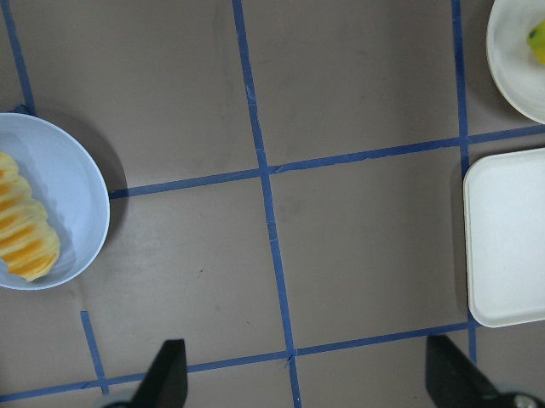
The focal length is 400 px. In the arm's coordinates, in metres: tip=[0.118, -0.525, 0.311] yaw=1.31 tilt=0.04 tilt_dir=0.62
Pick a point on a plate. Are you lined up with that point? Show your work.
Plate: pixel (71, 196)
Going straight down, the gripper lands at: (275, 215)
Error right in the picture ≈ -0.236 m
Error up in the picture ≈ 0.031 m
Picture right, in the arm's axes = (cos(yaw), sin(yaw)) = (cos(1.31), sin(1.31)) = (0.258, 0.966)
Picture up, in the arm's axes = (-sin(yaw), cos(yaw)) = (-0.966, 0.258)
Move = error right * picture right + error up * picture up = -0.236 * (0.258, 0.966) + 0.031 * (-0.966, 0.258) = (-0.091, -0.220) m
Goal = tip + move = (0.118, -0.525) + (-0.091, -0.220) = (0.027, -0.745) m
Distance to move = sqrt((-0.091)^2 + (-0.220)^2) = 0.238 m
Lined up (within 0.02 m)? 0.238 >= 0.02, so no
